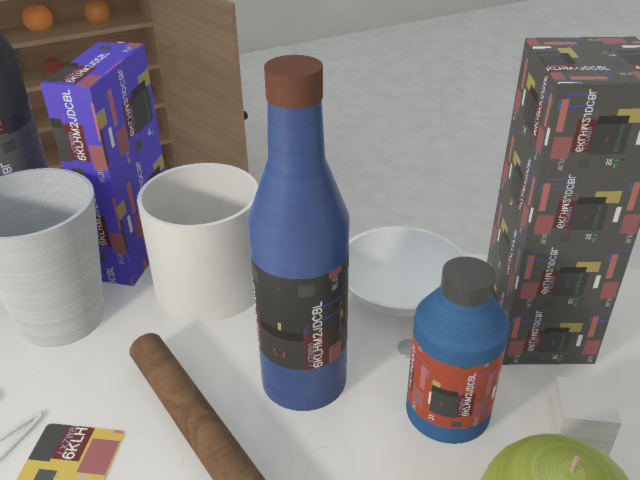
Depth-wise, of the bowl at pixel (x=397, y=267) and the point at (x=626, y=44), the nearer is the point at (x=626, y=44).
Between the bottle at pixel (x=299, y=246) and the box at pixel (x=109, y=145), the one closer to the camera is the bottle.
The distance between the lens and the point at (x=65, y=143) is 49.2 centimetres.
The point at (x=408, y=170) has a depth from the camera of 240.0 centimetres.
Between the point at (x=249, y=332) and the point at (x=431, y=366), the greater distance from the camera belongs to the point at (x=249, y=332).
The camera is separated from the point at (x=594, y=32) by 352.4 centimetres.
The estimated depth of the point at (x=72, y=213) from the camera is 51.7 centimetres.
